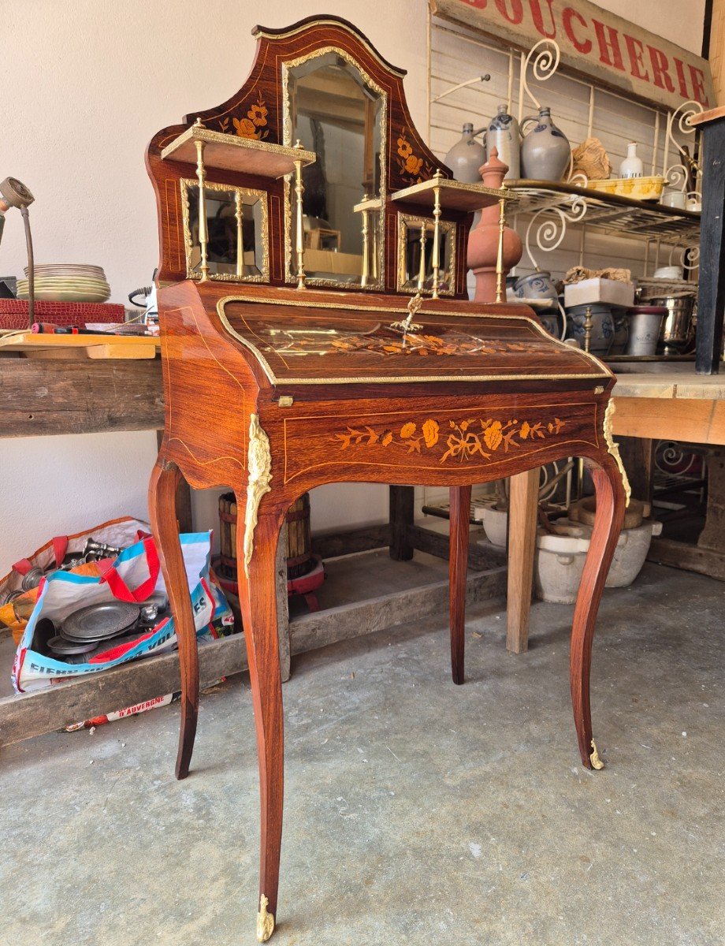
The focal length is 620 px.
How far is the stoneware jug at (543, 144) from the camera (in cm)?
309.8
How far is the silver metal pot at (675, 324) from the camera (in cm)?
306.2
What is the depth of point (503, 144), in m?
3.061
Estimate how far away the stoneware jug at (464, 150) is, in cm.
298.4
